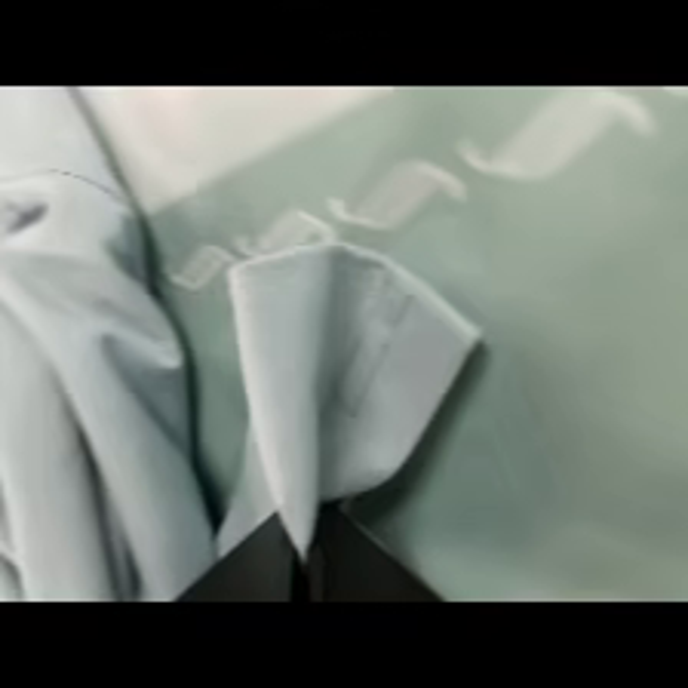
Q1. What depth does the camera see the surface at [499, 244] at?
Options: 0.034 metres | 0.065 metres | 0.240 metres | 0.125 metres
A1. 0.125 metres

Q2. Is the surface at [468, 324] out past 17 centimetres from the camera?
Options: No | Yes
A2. No

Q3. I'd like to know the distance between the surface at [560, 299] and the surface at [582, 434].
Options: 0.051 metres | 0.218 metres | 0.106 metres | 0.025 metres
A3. 0.025 metres

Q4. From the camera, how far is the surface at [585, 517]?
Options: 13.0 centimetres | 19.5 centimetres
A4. 13.0 centimetres

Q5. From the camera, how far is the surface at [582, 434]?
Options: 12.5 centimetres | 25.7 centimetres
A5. 12.5 centimetres

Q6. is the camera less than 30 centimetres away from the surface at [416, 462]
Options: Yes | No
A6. Yes

